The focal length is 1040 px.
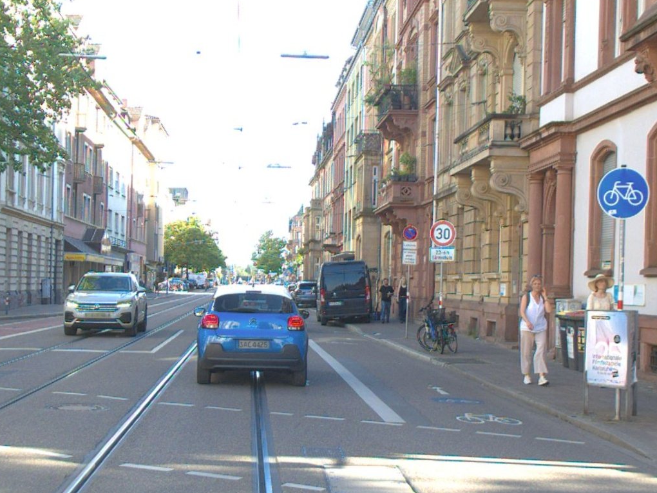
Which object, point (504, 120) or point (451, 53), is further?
point (451, 53)

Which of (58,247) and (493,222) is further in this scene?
(58,247)

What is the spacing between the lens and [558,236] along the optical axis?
22567 millimetres

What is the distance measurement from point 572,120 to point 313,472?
1594 centimetres

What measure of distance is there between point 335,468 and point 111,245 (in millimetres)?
64554

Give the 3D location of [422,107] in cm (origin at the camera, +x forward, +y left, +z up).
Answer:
(4205, -374, 527)

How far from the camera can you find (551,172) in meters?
23.7

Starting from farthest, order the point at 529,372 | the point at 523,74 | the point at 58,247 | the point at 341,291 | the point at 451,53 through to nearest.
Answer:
the point at 58,247 → the point at 341,291 → the point at 451,53 → the point at 523,74 → the point at 529,372

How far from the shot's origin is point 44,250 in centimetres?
5486

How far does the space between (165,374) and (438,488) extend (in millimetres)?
9628

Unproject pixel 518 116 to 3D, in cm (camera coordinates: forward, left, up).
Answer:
(2542, -455, 297)

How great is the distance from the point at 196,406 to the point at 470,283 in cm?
2083

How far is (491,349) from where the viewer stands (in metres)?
24.8

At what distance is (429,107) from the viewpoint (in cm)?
4107

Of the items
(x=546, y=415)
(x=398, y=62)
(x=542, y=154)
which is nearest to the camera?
(x=546, y=415)

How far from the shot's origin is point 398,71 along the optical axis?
50728mm

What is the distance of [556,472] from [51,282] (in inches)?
2004

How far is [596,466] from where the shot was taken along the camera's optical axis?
375 inches

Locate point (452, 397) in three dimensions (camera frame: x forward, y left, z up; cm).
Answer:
(1499, -178, -206)

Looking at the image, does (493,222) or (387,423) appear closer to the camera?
(387,423)

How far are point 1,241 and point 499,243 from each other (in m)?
24.5

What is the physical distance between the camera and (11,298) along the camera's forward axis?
4248cm

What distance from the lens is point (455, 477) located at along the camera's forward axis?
340 inches
